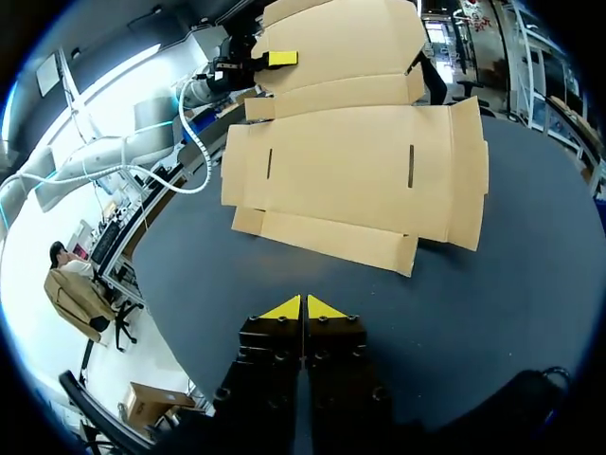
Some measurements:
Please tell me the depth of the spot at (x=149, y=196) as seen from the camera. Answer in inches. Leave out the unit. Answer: 38.9
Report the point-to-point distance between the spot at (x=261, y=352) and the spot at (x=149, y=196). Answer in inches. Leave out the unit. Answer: 54.2
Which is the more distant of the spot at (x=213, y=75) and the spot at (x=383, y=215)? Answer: spot at (x=213, y=75)
